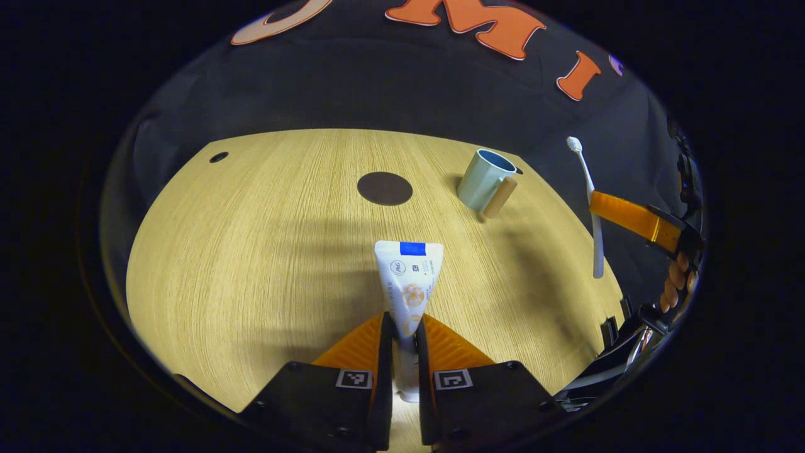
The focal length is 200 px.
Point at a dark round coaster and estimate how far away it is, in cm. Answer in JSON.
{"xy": [384, 188], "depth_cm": 38.0}
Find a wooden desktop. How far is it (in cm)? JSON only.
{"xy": [264, 251], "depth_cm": 24.0}
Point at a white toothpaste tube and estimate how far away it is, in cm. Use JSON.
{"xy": [408, 284], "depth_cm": 10.5}
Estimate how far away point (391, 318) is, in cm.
11.3
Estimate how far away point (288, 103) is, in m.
0.366
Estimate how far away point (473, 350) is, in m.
0.082
